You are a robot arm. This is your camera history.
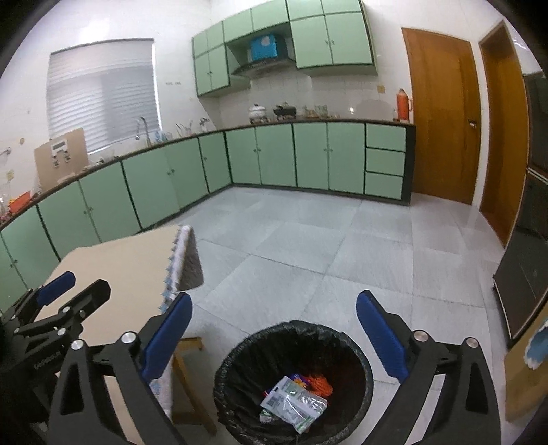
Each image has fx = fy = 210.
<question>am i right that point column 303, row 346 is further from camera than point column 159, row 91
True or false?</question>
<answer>False</answer>
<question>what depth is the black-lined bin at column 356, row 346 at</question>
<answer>~1.4 feet</answer>
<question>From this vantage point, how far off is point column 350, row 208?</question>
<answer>~5.9 feet</answer>
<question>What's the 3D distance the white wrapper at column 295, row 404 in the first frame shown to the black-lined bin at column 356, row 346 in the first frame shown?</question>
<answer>~0.7 feet</answer>
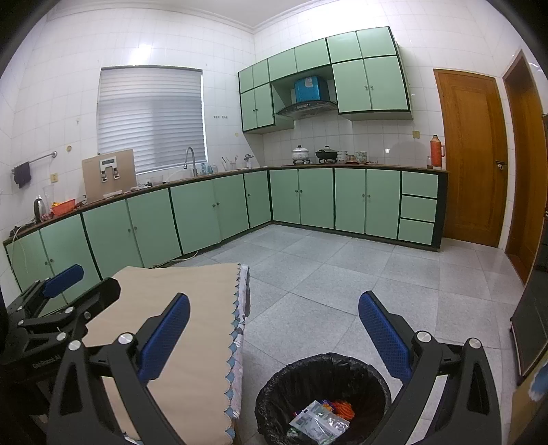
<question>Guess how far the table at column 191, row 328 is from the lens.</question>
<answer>~1.4 feet</answer>
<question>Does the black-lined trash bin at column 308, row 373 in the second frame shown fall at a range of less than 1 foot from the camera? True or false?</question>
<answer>False</answer>
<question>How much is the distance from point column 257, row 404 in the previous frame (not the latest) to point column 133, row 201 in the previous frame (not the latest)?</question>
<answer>~6.1 feet</answer>
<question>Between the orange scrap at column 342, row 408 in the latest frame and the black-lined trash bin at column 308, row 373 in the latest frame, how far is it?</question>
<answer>~0.6 feet</answer>
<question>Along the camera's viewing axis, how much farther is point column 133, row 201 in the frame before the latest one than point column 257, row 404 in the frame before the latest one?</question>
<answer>~3.8 feet</answer>
